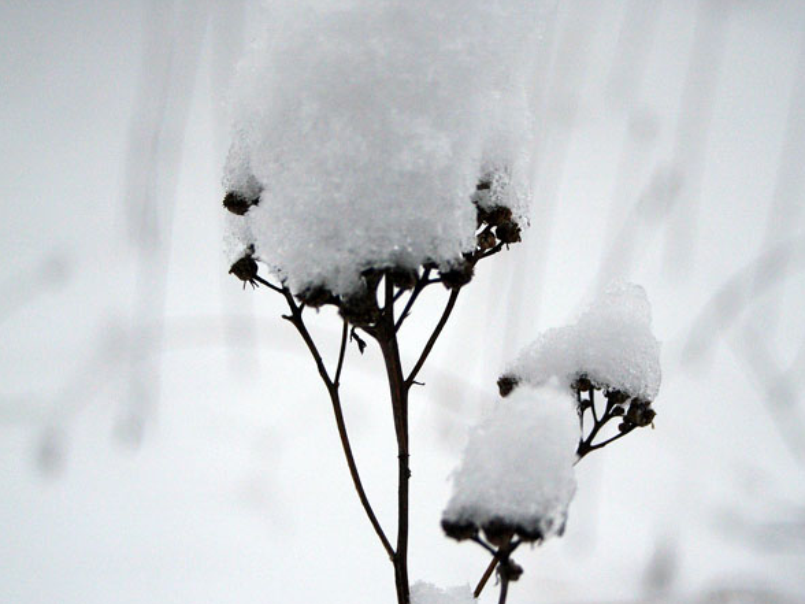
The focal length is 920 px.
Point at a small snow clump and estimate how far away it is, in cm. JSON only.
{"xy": [397, 69], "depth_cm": 17.4}
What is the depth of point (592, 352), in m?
0.197
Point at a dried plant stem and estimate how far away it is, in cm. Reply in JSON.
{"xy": [400, 548], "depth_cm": 17.8}
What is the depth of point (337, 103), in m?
0.176
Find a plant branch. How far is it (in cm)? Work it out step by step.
Position in the image: (337, 415)
Opposite edges: (285, 289), (392, 560)
Span in pixels = √((392 - 285)² + (560 - 289)²) = 291 px
True span ≈ 6.1 cm
Depth = focal length × true span / span in pixels = 920 × 6.1 / 291 = 19.3 cm
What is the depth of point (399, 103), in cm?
17.4
